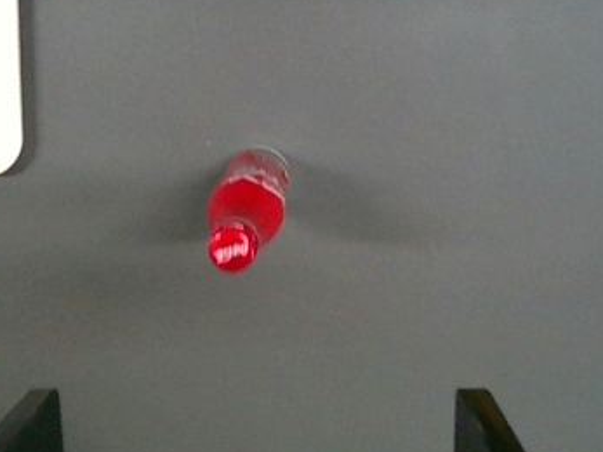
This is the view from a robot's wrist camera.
<question>Before grasping the bottle near [247, 197], what lateral and vertical alignment move is needed (centimeters)? Reply in plain English.</question>
<answer>2.1 cm to the left and 0.2 cm up in the end effector's frame.</answer>
<question>How far ahead of your fingertips is the bottle near [247, 197], counting only the way the gripper faces (centimeters)? Tell me briefly.</question>
<answer>27.6 cm.</answer>
